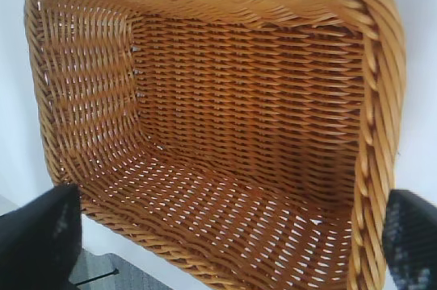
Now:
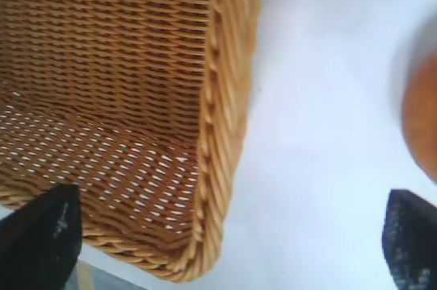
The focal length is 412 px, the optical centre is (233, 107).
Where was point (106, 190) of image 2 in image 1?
[246, 248]
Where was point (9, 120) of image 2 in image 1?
[155, 172]
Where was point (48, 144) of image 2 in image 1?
[191, 197]
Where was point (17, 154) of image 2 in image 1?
[164, 205]
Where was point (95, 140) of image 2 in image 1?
[231, 196]
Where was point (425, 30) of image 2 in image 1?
out of view
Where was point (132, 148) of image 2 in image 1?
[266, 206]
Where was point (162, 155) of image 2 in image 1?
[296, 216]
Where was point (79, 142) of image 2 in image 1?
[217, 196]
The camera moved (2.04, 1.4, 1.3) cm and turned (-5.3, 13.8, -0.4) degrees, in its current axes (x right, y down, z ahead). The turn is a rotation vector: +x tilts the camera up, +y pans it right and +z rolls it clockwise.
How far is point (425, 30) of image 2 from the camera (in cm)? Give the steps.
In image 1: out of view, so can't triangulate
Depth by eye: about 21.0 cm
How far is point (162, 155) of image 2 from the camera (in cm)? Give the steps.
In image 1: (296, 216)
Lens distortion: small
With the camera's turn undone = (296, 216) rotated by (5.3, -13.8, 0.4) degrees = (195, 175)
Shift in x = 195 - 162 = 33 px
Pixels from centre = 195 - 233 = -38 px
Depth = (focal length * move right - pixels from centre * move ahead) / shift = (412 * 2.04 - (-38) * 1.3) / 33 = (840.48 - (-49.4)) / 33 = 889.88 / 33 = 27.0 cm
